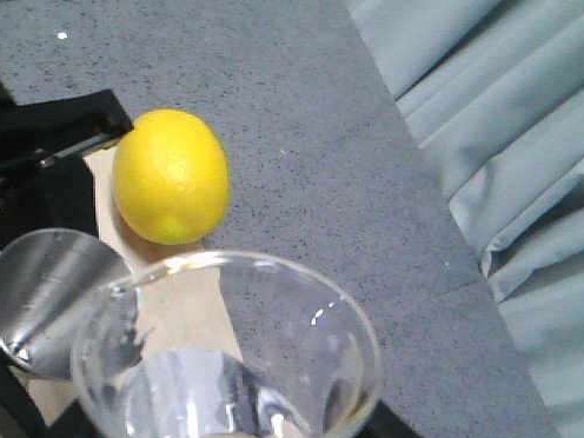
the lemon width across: 6.3 cm.
